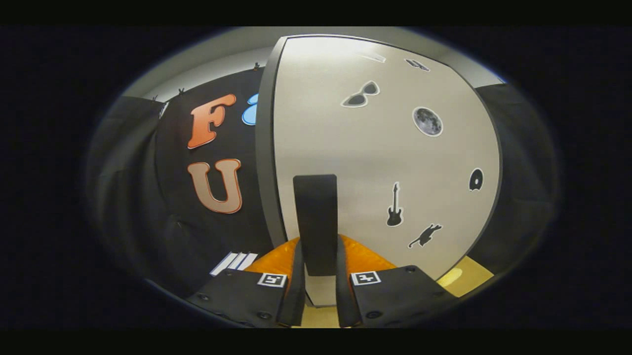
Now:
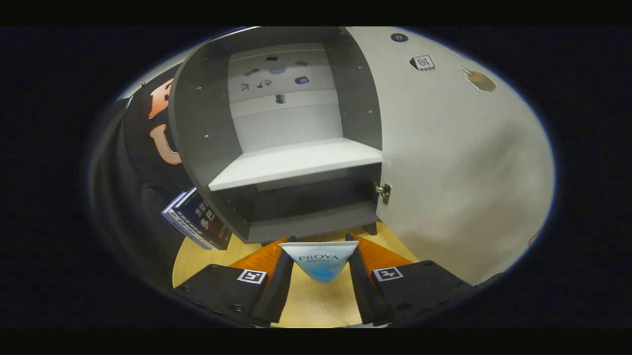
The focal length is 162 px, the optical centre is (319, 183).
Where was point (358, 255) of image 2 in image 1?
on the gripper
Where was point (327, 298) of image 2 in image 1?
out of view
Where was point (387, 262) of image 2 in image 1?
on the gripper
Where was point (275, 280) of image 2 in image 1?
on the gripper
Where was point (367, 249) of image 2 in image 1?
on the gripper
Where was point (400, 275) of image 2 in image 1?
on the gripper
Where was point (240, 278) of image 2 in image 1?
on the gripper
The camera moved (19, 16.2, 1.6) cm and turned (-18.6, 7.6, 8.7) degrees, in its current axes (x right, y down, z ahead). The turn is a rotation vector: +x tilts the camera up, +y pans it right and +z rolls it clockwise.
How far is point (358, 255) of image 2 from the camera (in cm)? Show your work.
Same point in image 1: it moves with the camera, so can't triangulate
Depth: about 11.0 cm
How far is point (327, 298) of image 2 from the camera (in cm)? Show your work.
Same point in image 1: out of view, so can't triangulate
Depth: about 27.5 cm
